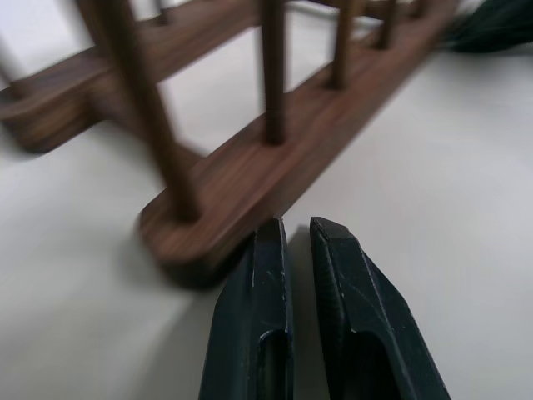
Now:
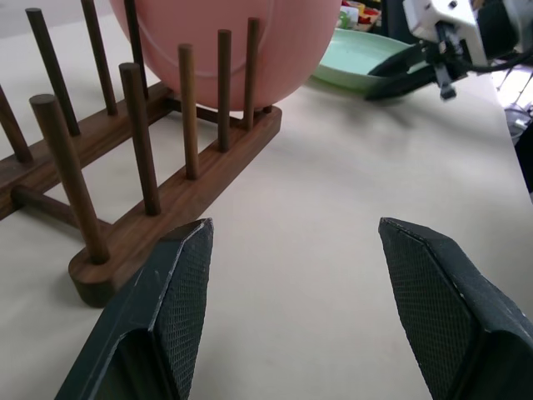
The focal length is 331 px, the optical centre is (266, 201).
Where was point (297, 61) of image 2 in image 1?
out of view
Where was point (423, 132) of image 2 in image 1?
out of view
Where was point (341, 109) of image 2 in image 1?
out of view
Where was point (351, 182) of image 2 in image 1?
out of view
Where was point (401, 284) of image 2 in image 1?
on the gripper
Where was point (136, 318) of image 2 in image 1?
on the gripper
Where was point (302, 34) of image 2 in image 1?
out of view
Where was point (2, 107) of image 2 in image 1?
out of view
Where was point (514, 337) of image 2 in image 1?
on the gripper
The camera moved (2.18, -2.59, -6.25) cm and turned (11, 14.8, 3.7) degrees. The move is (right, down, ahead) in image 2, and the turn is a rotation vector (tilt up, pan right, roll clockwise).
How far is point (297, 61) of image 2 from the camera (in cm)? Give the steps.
In image 1: out of view, so can't triangulate
Estimated depth: about 22.7 cm
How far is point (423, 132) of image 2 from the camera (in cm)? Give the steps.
In image 1: out of view, so can't triangulate
Estimated depth: about 32.3 cm
